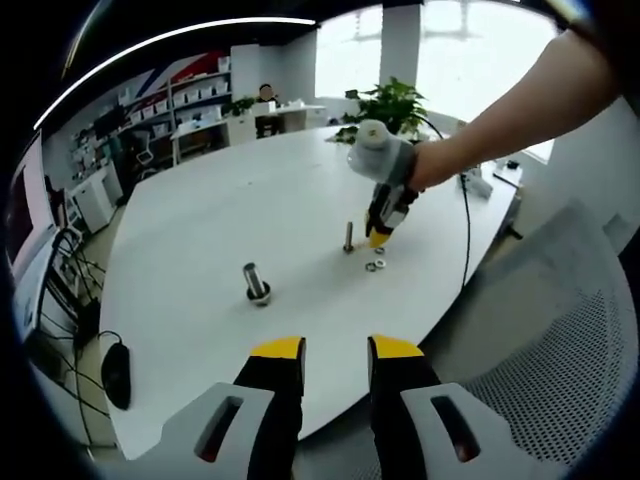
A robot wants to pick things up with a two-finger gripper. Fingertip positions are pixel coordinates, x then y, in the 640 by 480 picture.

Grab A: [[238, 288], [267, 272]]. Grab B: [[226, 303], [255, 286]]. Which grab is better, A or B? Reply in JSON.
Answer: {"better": "A", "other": "finger_hits_object"}

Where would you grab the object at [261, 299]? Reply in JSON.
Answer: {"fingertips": [[235, 286], [275, 280]]}

